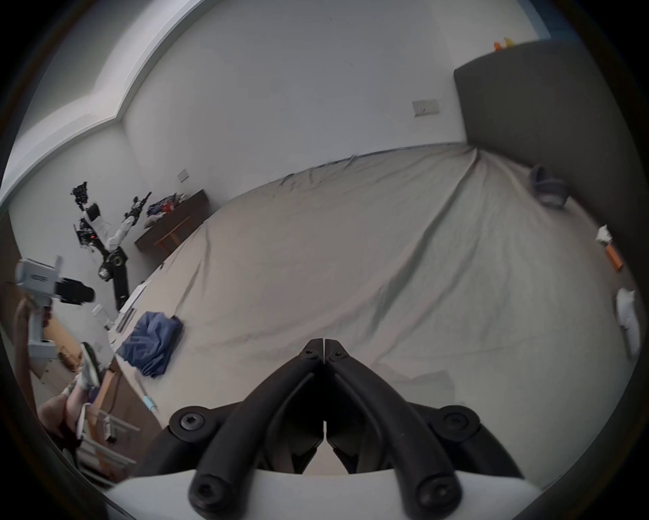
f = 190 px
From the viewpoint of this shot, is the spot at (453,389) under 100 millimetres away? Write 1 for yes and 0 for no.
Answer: 0
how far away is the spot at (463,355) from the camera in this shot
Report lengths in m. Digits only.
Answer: 0.175
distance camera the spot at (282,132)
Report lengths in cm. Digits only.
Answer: 116.3
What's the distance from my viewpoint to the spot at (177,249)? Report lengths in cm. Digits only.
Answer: 104.9
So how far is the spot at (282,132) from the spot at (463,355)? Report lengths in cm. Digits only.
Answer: 150.9
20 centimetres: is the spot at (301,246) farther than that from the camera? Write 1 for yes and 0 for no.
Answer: 1
